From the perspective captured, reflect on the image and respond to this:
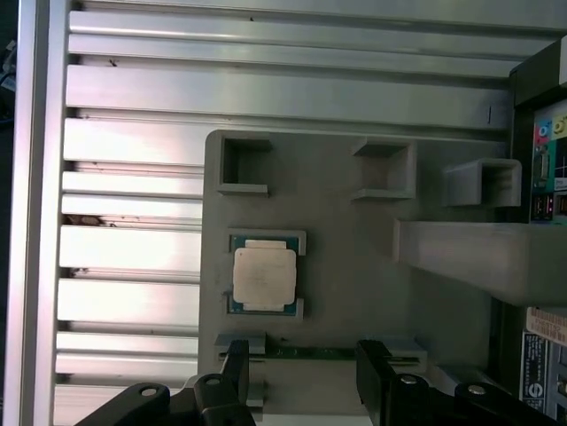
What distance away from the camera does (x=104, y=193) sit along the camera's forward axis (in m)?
0.261

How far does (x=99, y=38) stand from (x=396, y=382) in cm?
29.4

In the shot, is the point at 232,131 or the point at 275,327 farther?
the point at 275,327

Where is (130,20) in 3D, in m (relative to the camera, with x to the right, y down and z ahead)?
(-0.113, -0.147, 0.260)

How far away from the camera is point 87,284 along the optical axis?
26.0 centimetres

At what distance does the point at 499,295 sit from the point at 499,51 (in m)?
0.225

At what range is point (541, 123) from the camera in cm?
24.1

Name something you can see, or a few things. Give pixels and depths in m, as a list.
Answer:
- cpu (263, 276): 0.242 m

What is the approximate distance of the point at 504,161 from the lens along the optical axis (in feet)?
0.727

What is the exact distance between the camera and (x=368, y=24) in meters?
0.264

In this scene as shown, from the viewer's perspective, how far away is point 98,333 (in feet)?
0.860

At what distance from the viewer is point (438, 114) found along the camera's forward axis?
10.44 inches

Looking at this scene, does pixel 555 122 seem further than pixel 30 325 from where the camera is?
No

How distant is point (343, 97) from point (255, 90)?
0.066 metres

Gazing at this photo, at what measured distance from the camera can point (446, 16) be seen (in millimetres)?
265

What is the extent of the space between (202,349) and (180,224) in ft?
0.305

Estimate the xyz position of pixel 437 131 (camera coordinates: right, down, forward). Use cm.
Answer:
(11.9, -6.6, 26.7)

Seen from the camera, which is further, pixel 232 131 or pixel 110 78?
pixel 110 78
